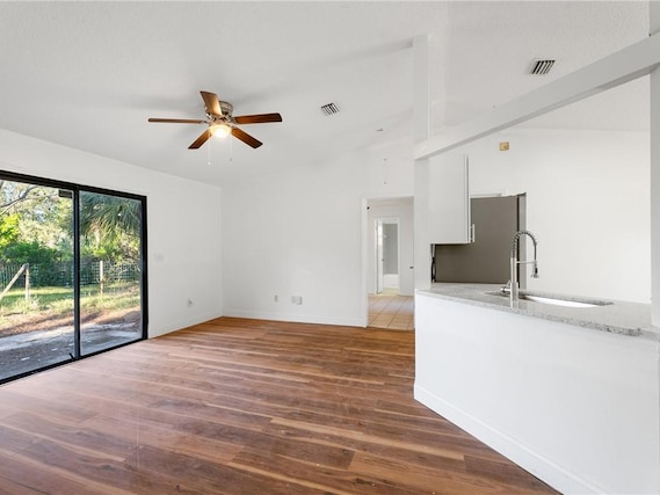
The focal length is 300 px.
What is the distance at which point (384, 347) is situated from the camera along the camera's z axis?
391 cm

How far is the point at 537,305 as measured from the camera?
6.05ft

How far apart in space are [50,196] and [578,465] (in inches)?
195

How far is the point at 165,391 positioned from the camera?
2614 mm

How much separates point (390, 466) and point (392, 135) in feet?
13.8

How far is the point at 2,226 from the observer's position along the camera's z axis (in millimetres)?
2799

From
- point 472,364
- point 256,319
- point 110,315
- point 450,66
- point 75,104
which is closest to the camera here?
point 472,364

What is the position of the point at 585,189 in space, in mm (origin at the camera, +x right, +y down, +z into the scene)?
(3469, -795, 4221)

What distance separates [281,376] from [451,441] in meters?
1.62

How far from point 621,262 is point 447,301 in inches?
139

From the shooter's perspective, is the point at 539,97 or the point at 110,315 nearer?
the point at 539,97

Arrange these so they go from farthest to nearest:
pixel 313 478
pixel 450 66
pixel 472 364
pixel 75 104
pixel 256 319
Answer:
1. pixel 256 319
2. pixel 450 66
3. pixel 75 104
4. pixel 472 364
5. pixel 313 478

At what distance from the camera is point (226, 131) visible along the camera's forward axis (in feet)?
9.59

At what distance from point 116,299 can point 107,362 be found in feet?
3.10

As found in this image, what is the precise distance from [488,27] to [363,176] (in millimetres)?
2730

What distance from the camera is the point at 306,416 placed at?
7.34 ft

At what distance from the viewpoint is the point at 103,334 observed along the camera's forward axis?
380 cm

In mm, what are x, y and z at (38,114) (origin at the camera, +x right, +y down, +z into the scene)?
(-2682, -1229, 2603)

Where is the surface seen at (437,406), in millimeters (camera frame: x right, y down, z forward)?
(824, 1224, 2330)

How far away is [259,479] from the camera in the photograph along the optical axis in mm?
1613

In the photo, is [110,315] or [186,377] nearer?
[186,377]

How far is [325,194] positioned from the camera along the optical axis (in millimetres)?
5173

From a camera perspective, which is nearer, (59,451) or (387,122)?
(59,451)
